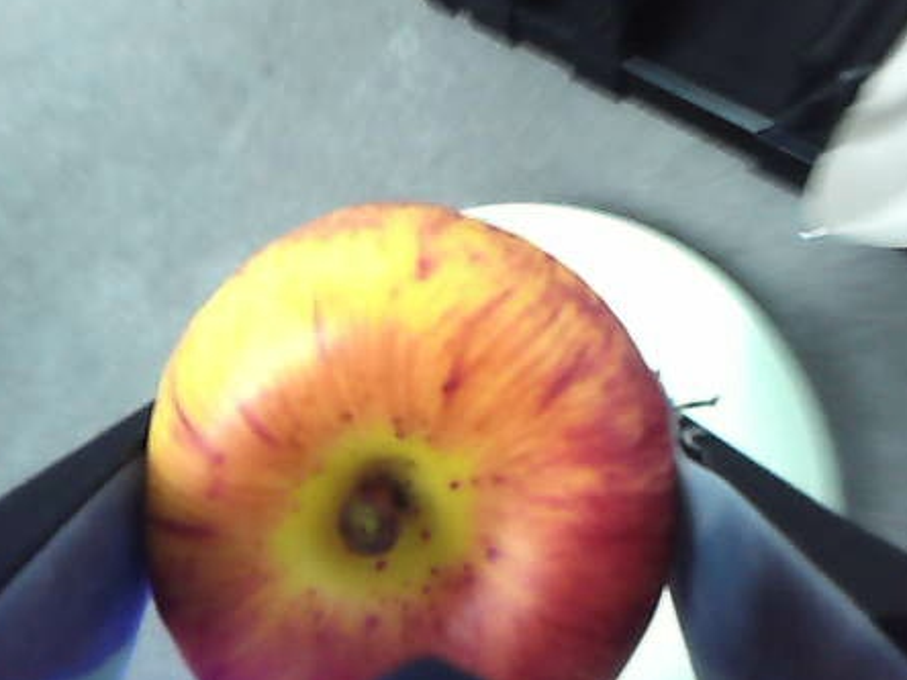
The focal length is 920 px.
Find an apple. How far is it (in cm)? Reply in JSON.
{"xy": [409, 429], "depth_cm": 11.0}
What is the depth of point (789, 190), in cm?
33.6
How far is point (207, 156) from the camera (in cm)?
42.4
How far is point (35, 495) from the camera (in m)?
0.106
